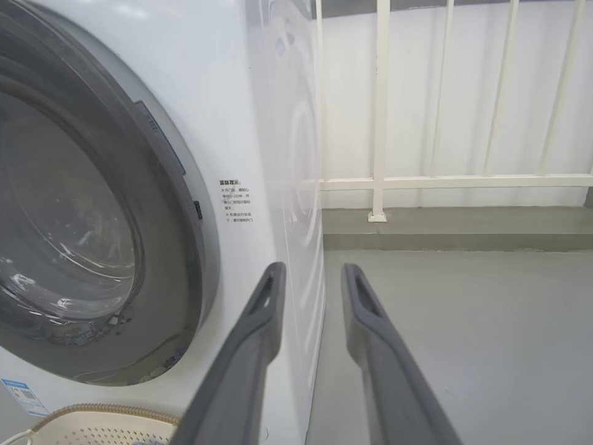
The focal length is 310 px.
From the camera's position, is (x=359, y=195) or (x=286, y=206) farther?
(x=359, y=195)

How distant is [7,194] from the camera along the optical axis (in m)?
0.420

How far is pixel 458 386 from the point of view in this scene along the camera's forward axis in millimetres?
599

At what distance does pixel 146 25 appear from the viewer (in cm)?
24.7

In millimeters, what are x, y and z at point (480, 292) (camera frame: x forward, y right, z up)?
(863, 533, -202)

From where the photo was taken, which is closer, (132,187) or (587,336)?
(132,187)

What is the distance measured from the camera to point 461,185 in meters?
1.062

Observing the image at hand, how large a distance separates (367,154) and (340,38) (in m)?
0.393

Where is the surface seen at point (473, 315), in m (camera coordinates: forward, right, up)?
(0.781, 0.463, -0.244)

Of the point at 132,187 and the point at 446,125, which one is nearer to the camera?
the point at 132,187

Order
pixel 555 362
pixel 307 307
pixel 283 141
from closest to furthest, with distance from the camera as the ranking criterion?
pixel 283 141, pixel 307 307, pixel 555 362

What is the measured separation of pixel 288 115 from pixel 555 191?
1.244 metres

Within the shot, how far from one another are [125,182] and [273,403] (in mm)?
347

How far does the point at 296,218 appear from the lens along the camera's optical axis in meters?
0.435

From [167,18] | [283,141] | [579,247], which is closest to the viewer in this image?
[167,18]

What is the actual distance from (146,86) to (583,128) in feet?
4.212

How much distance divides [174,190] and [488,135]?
1.109 m

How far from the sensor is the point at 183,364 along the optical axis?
0.427 metres

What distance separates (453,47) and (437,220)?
596 millimetres

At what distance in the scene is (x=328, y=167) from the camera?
3.740 ft

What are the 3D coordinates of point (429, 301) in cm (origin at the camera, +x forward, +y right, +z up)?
(84.8, 37.5, -22.3)

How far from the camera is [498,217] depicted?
1.137m

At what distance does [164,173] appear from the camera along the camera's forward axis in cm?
25.2
